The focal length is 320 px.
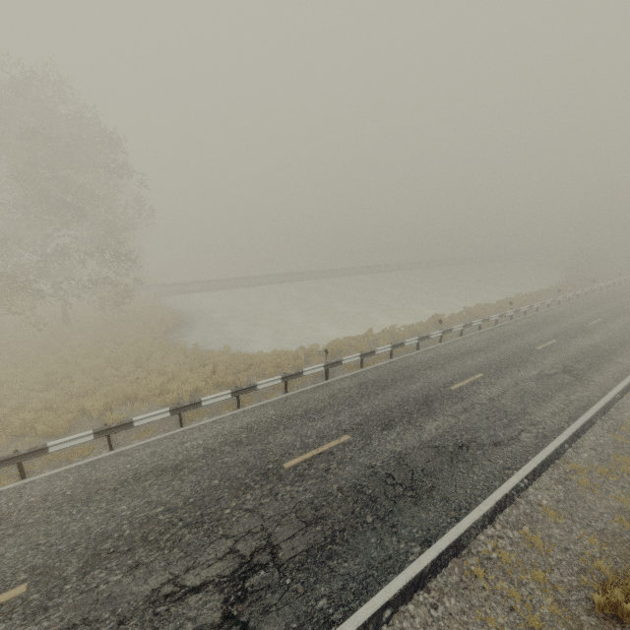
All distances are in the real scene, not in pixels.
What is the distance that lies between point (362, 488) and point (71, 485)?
7323 mm

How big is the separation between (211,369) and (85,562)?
9.01 meters

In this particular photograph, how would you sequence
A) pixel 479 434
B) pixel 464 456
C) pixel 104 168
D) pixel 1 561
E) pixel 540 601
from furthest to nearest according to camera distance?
pixel 104 168 → pixel 479 434 → pixel 464 456 → pixel 1 561 → pixel 540 601

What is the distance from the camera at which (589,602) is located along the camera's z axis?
5.39 m

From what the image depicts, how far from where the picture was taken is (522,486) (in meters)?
7.76

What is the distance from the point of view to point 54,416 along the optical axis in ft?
36.4

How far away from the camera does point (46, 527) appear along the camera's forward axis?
22.2 feet

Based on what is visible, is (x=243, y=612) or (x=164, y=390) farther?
(x=164, y=390)

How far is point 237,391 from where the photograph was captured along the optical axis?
11.3 m

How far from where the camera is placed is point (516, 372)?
44.6ft

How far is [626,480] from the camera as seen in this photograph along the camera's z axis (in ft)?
26.2

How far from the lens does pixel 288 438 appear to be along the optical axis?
9523 mm

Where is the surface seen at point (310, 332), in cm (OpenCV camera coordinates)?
(-32, 124, 2273)

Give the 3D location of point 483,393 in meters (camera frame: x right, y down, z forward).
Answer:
(6.39, 2.96, 11.92)

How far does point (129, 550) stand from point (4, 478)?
5274 mm

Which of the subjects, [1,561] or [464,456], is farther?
[464,456]

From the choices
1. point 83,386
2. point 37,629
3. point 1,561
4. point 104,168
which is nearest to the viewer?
point 37,629

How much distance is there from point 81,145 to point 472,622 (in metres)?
27.6

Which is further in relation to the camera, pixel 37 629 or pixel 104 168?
pixel 104 168

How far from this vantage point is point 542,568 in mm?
5957

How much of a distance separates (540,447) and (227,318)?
74.0 ft
